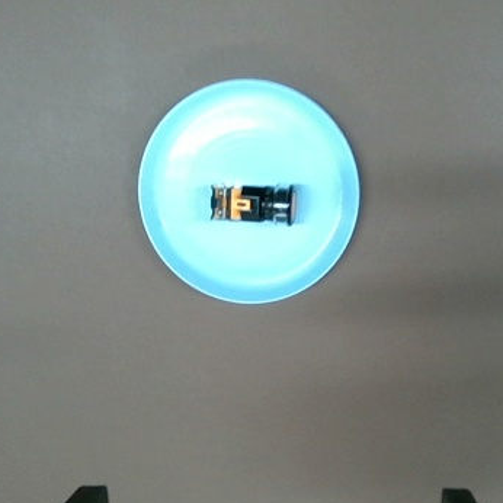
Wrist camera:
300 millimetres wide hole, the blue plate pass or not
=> yes
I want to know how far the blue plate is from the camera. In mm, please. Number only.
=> 495
